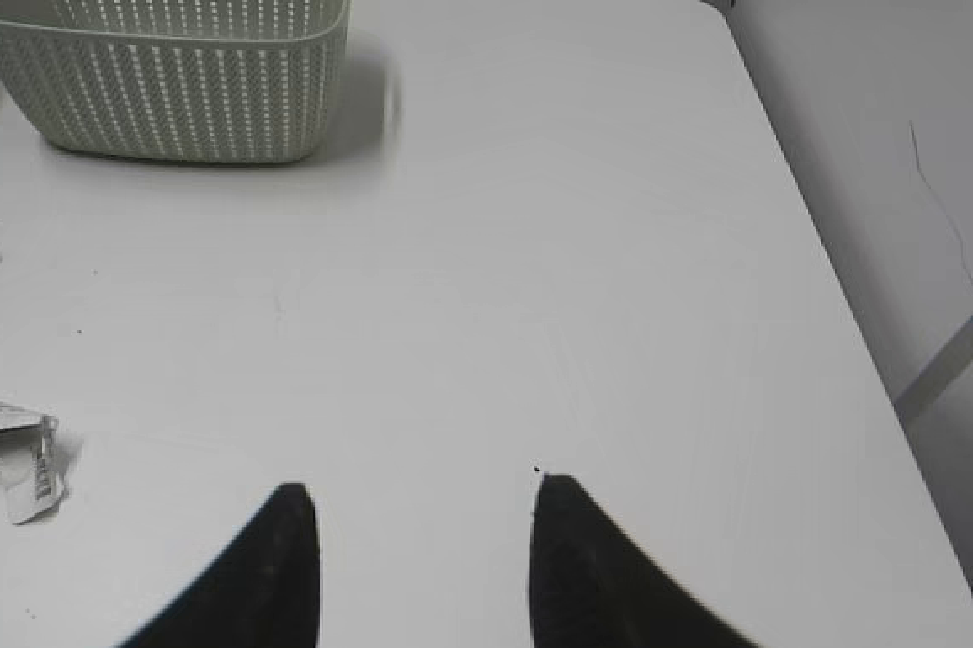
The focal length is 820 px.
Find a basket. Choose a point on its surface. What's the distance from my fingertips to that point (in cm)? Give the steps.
Where the fingertips would meet: at (429, 545), depth ~ 12.1 cm
Basket: at (164, 76), depth ~ 44.8 cm
Ahead = object depth - fingertip depth = 44.8 - 12.1 = 32.7 cm
Right of the fingertips ~ -14.6 cm
Down from the fingertips ~ -18.5 cm
Straight-line distance = sqrt(ahead**2 + right**2 + down**2) = sqrt(32.7**2 + (-14.6)**2 + (-18.5)**2) = 40.3 cm
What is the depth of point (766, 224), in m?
0.513
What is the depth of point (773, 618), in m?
0.358
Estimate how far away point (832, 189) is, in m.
0.533
